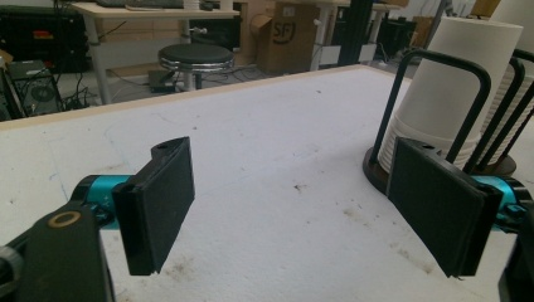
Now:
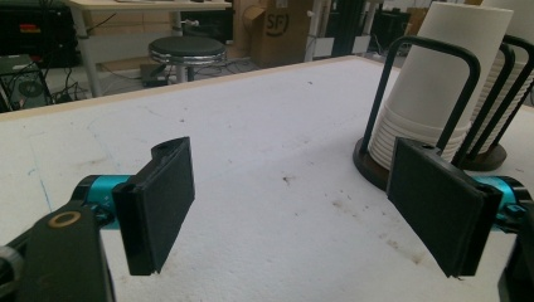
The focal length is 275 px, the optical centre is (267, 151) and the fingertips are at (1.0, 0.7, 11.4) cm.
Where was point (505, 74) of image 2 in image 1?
[515, 88]
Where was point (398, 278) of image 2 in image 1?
[410, 287]
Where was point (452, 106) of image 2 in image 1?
[463, 118]
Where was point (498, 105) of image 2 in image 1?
[507, 117]
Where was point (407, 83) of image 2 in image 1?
[417, 96]
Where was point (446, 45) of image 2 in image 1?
[456, 60]
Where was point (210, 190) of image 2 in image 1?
[224, 197]
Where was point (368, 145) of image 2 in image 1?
[378, 155]
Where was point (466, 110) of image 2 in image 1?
[477, 122]
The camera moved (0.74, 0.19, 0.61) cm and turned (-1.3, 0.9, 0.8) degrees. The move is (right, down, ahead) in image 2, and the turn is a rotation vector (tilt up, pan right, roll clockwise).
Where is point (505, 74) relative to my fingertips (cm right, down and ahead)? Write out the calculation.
In image 1: (515, 88)
Lens distortion: small
Corrected for the turn = (515, 88) rotated by (1.3, -0.9, -0.8) degrees = (508, 79)
Parallax in y = 79 - 74 = 5 px, too small to triangulate
Estimated depth ~ 22.4 cm
Right of the camera ~ 19.7 cm
Down from the camera ~ -6.3 cm
Offset = (right, down, depth) - fingertips = (19.7, -6.3, 22.4) - (1.0, 0.7, 11.4) = (18.7, -7.0, 11.0) cm
Would the fingertips close on that exact spot? no
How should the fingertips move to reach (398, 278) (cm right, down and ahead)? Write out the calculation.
In image 1: (410, 287)
Lens distortion: small
Corrected for the turn = (410, 287) rotated by (1.3, -0.9, -0.8) degrees = (405, 276)
Parallax in x = 405 - 398 = 7 px, too small to triangulate
Estimated depth ~ 17.7 cm
Right of the camera ~ 8.6 cm
Down from the camera ~ 8.3 cm
Offset = (right, down, depth) - fingertips = (8.6, 8.3, 17.7) - (1.0, 0.7, 11.4) = (7.6, 7.6, 6.3) cm
Would the fingertips close on that exact spot? no
